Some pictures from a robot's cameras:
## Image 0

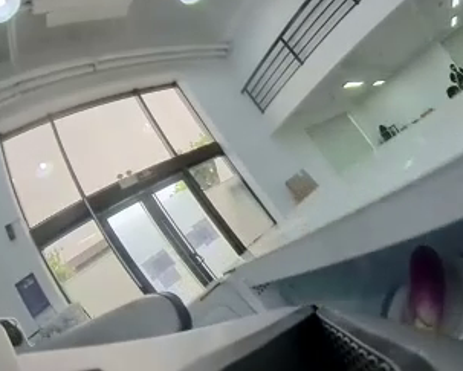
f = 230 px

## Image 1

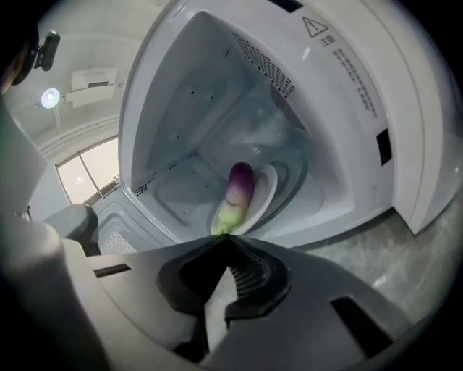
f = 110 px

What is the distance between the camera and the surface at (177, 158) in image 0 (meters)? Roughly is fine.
4.4 meters.

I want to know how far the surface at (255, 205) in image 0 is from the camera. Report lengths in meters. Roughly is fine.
Somewhere near 4.6 meters.

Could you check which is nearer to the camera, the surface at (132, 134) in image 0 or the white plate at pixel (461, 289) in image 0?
Going with the white plate at pixel (461, 289) in image 0.

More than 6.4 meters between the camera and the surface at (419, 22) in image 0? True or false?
False.

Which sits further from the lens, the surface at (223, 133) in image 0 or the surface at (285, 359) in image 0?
The surface at (223, 133) in image 0 is deeper.

